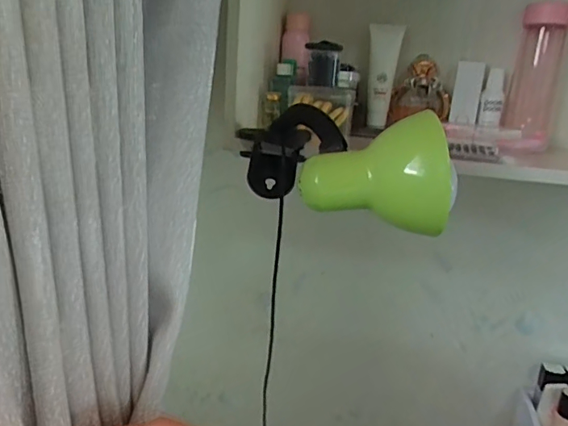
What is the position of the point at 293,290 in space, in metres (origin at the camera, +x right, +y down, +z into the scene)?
(0.019, 0.160, 1.003)

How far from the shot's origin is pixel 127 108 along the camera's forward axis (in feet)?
1.103

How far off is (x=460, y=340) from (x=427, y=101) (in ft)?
1.537

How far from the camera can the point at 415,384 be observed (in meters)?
0.955

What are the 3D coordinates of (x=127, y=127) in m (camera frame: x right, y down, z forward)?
(-0.109, -0.060, 0.339)

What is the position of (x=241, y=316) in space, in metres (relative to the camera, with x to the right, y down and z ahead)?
(-0.090, 0.219, 1.033)

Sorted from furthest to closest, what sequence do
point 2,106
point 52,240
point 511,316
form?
point 511,316, point 52,240, point 2,106

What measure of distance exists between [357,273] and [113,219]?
0.641 metres

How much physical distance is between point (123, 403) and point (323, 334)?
662mm

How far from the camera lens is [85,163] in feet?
1.036

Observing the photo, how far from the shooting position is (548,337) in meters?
0.874

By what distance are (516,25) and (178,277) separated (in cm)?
62.4

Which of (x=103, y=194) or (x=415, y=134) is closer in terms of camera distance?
(x=103, y=194)

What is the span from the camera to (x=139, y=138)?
0.345m

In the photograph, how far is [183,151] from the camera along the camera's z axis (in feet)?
1.312

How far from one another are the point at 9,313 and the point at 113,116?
0.459ft

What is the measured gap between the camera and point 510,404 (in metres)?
0.907

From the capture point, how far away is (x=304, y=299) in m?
1.000

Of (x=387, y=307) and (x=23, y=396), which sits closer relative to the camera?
(x=23, y=396)

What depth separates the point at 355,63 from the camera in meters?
0.783

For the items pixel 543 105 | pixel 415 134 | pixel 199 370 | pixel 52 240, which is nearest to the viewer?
pixel 52 240

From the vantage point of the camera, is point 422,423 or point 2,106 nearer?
point 2,106

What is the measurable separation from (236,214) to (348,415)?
48.8cm
